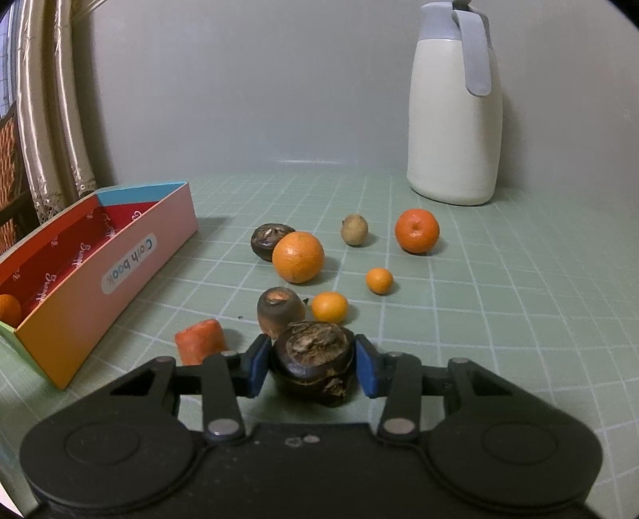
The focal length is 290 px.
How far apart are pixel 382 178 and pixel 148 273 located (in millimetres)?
341

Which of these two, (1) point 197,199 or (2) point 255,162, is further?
(2) point 255,162

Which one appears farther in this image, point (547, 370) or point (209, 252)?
point (209, 252)

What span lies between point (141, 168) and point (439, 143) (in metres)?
0.62

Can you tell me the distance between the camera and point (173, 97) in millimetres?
467

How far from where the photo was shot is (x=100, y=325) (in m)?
0.17

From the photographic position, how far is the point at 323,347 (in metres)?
0.12

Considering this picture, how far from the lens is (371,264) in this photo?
0.23 meters

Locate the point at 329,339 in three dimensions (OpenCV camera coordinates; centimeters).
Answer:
(0.7, 2.8, 12.0)

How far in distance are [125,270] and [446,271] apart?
25.3 centimetres

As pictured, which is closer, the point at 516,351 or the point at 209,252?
the point at 516,351

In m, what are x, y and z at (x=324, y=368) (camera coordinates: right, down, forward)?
(0.005, 0.038, 0.113)

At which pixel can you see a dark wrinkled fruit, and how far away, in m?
[314,361], 0.114 m

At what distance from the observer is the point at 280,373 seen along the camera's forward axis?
0.384 feet

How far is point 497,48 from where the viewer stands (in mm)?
280

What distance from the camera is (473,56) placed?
194 mm

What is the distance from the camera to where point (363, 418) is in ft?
0.41

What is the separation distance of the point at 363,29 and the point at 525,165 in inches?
13.03
